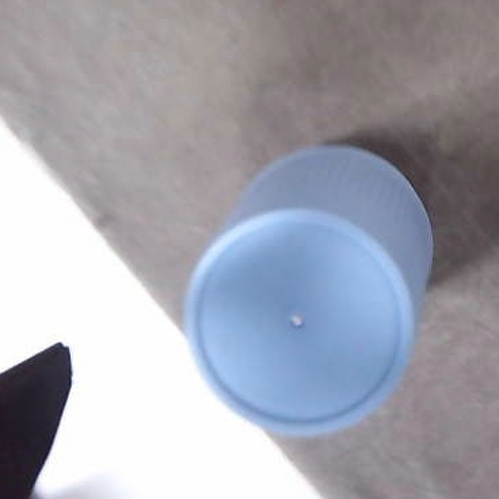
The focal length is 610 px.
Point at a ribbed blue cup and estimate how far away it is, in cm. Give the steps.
Position in the image: (304, 301)
Endpoints: (222, 230), (410, 349)
Span in pixels = √((410 − 222)² + (349 − 230)²) = 222 px
Real span ≈ 5.4 cm
Depth = focal length × real span / span in pixels = 610 × 5.4 / 222 = 14.8 cm
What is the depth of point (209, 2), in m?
0.29
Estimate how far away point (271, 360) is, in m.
0.15
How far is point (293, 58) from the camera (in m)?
0.29
